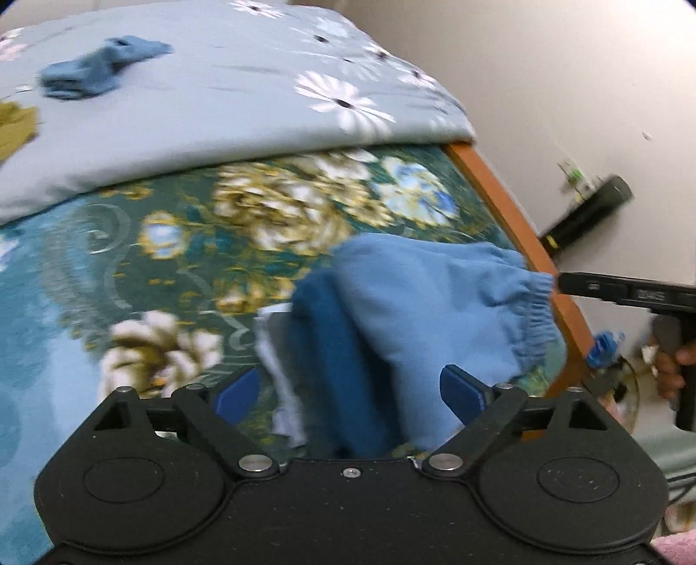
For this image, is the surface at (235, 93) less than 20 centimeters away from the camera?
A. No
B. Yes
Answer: A.
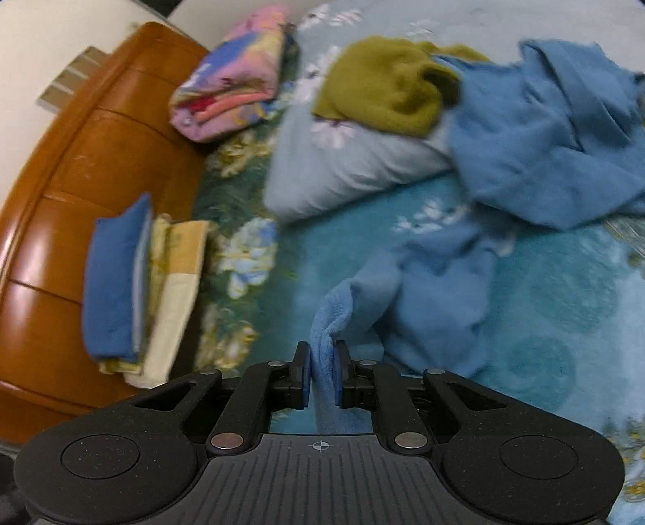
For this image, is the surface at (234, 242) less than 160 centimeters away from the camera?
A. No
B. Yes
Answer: B.
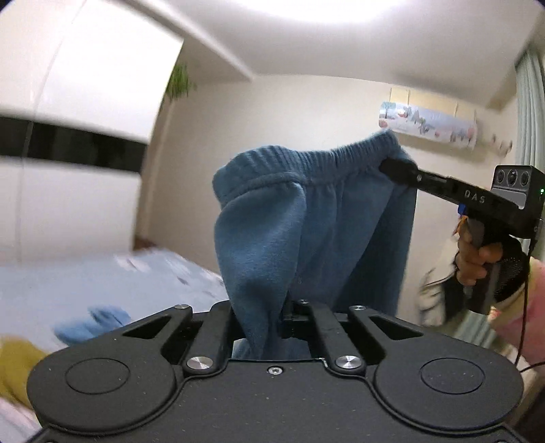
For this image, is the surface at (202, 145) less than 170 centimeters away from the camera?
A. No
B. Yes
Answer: A.
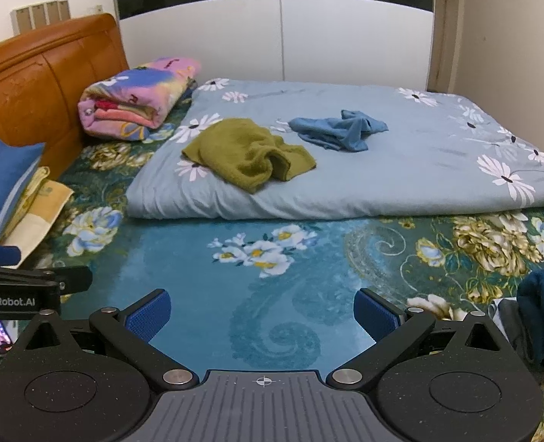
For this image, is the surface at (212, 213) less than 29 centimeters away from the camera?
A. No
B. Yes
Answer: A.
